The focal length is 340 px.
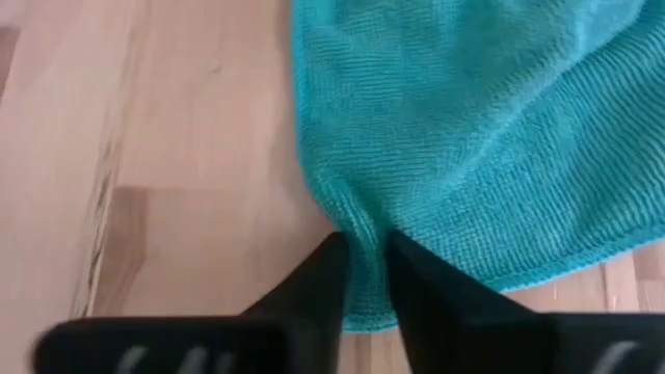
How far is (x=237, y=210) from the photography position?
107 millimetres

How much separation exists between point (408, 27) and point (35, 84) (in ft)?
0.417

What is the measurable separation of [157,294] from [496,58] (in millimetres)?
130

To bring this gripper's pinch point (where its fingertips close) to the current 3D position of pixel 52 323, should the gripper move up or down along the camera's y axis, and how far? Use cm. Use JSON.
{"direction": "down", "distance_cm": 2.1}

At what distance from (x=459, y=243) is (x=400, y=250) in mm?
23

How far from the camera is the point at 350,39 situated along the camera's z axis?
0.116 meters

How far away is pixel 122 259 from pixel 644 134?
168mm

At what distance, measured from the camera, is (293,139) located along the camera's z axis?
0.112 m

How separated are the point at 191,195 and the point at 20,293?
5.7 cm

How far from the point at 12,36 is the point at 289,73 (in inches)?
3.71

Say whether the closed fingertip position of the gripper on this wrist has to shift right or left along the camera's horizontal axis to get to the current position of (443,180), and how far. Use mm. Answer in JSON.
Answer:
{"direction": "right", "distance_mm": 22}

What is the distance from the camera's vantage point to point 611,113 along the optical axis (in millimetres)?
110

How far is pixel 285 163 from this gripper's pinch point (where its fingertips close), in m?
0.038

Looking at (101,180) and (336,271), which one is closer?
(336,271)

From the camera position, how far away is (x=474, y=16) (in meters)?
0.114

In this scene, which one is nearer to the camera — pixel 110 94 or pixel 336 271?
pixel 336 271

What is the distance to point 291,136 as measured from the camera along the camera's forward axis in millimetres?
112

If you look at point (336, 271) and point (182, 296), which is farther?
point (182, 296)

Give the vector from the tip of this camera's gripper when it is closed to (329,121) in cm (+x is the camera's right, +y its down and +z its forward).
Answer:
(-1.2, -4.1, 0.1)

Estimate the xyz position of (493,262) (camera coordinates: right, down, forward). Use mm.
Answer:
(47, 22, 100)

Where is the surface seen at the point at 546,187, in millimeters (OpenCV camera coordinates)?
(67, 0, 105)

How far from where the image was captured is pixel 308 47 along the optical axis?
115mm

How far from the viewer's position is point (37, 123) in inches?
4.28

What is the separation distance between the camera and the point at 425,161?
10.2cm

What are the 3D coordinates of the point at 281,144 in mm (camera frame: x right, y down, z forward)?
(-18, -14, 111)
